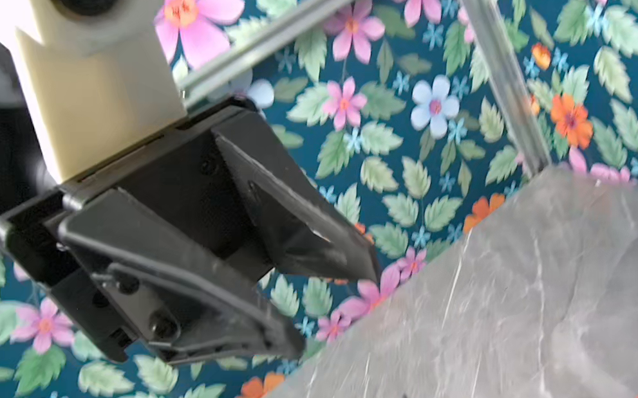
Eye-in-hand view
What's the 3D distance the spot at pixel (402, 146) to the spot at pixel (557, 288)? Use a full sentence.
Measured point to point, the spot at pixel (402, 146) and the spot at pixel (557, 288) are 344 millimeters apart.
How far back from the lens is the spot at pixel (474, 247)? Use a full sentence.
The spot at pixel (474, 247) appears at a camera distance of 636 millimeters.
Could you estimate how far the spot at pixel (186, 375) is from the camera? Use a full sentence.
The spot at pixel (186, 375) appears at a camera distance of 723 millimeters.
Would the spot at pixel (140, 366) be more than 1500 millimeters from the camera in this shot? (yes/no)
No.
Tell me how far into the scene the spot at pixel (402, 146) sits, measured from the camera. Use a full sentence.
The spot at pixel (402, 146) is at a depth of 723 millimeters.
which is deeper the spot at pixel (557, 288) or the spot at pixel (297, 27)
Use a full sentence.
Of the spot at pixel (557, 288) and the spot at pixel (297, 27), the one with the larger depth is the spot at pixel (297, 27).
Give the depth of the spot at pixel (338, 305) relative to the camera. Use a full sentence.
Measured from the camera, the spot at pixel (338, 305) is 755 millimeters away.
